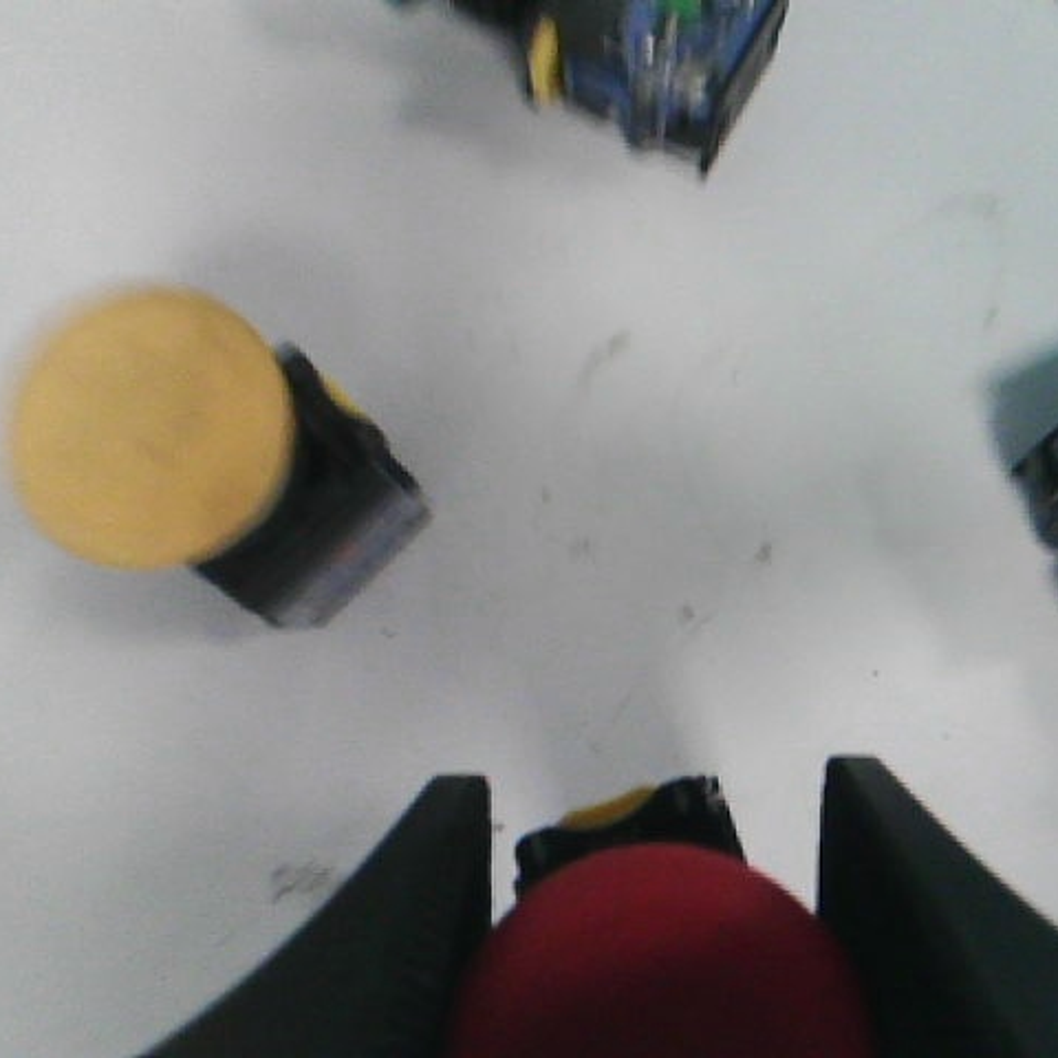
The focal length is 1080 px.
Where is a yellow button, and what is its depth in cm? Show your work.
Location: (150, 439)
Edges: (12, 428), (294, 428)
Span in pixels = 294 - 12 = 282 px
Actual span ≈ 3.5 cm
Depth = focal length · actual span / span in pixels = 1080 · 3.5 / 282 = 13.4 cm
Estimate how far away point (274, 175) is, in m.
0.225
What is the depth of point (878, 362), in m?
0.218
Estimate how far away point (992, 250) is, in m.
0.222
